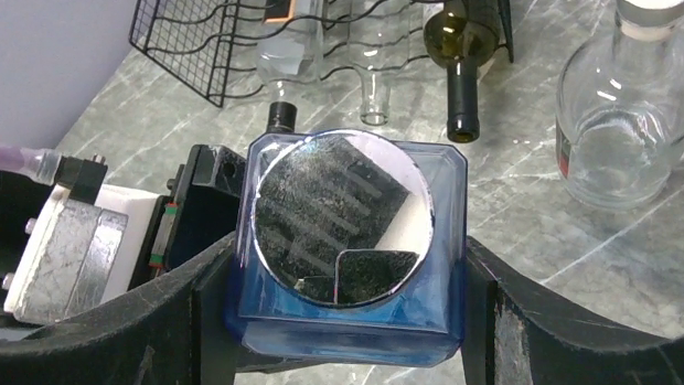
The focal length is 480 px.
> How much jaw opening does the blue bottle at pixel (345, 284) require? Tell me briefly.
It's about 58 millimeters across.
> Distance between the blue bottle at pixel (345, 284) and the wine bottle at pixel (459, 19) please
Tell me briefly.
Just about 397 millimeters.
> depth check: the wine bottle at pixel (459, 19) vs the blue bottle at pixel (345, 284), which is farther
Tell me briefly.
The wine bottle, I'd say.
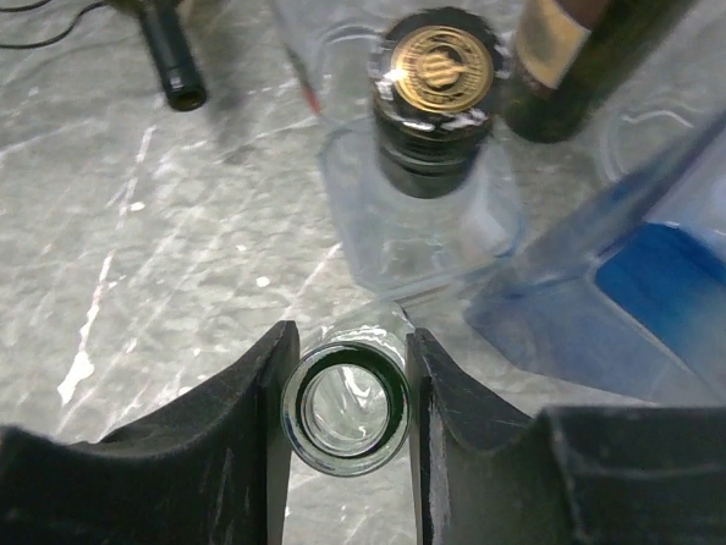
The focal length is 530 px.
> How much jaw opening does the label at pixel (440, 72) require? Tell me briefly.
It's about 20 millimeters across.
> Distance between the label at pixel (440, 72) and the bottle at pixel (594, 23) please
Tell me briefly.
Just about 179 millimeters.
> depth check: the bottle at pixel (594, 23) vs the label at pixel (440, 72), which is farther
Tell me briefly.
The bottle, I'd say.
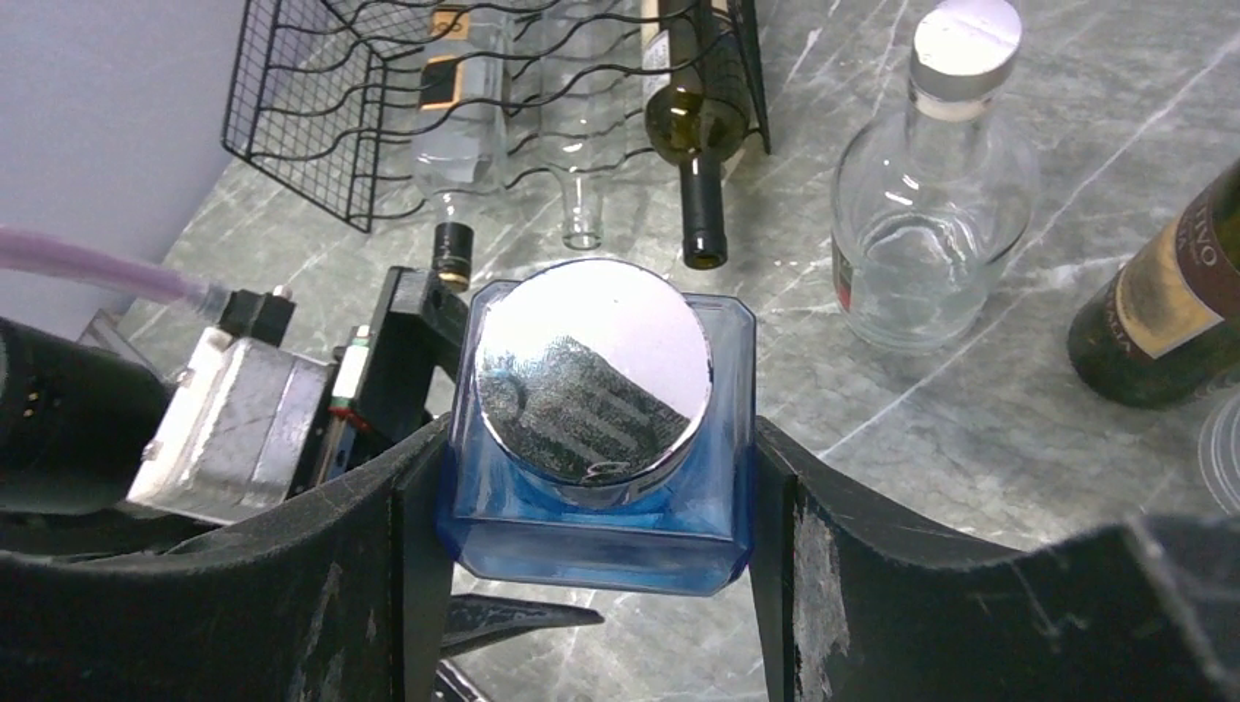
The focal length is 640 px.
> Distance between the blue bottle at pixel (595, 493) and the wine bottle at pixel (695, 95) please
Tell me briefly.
Just about 378 millimeters.
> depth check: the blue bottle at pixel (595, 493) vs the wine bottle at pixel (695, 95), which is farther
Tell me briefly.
The wine bottle, I'd say.
